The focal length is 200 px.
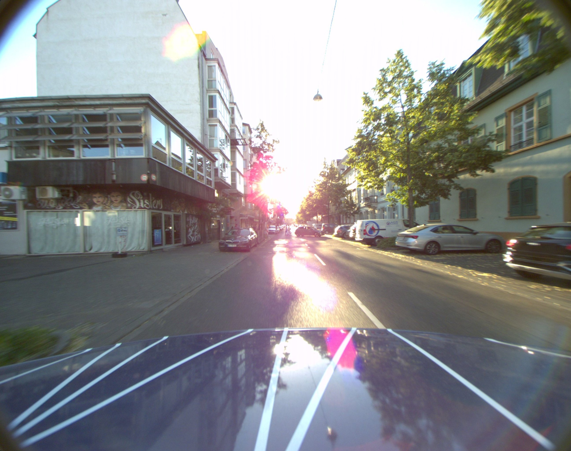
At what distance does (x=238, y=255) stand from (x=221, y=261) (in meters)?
1.85

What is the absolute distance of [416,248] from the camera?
31.0 ft

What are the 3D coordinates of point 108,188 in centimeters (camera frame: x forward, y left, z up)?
(991, 879, 195)

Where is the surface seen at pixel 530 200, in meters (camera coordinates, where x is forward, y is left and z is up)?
(10.31, -12.51, 1.38)

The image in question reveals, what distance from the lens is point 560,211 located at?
917cm

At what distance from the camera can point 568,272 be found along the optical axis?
13.6ft

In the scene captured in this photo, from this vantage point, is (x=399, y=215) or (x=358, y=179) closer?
(x=358, y=179)

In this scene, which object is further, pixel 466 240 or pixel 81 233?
pixel 81 233

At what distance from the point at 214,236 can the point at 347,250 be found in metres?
13.3

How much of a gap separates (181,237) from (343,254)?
425 inches

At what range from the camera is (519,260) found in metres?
4.99

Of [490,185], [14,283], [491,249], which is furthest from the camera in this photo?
[490,185]

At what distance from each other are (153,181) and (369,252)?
472 inches

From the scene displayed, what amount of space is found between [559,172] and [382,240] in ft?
26.3

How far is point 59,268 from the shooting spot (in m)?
7.41

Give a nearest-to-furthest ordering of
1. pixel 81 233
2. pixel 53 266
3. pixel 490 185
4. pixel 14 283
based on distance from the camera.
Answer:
pixel 14 283, pixel 53 266, pixel 81 233, pixel 490 185

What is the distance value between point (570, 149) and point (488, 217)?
464 cm

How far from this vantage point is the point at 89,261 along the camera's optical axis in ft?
29.5

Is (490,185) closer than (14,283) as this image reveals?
No

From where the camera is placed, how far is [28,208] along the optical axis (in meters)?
9.62

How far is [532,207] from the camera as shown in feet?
33.3

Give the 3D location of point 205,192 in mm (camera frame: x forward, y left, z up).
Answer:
(15045, 6099, 2617)

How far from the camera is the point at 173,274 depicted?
22.9 ft
